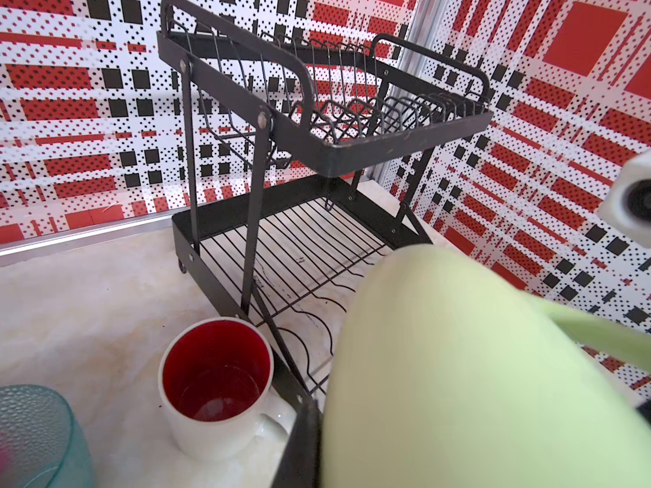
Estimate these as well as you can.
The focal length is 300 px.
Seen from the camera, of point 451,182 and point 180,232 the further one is point 451,182.
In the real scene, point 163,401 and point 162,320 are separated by 15cm, point to point.
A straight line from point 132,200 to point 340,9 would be 43cm long.
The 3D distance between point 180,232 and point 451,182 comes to 53cm.
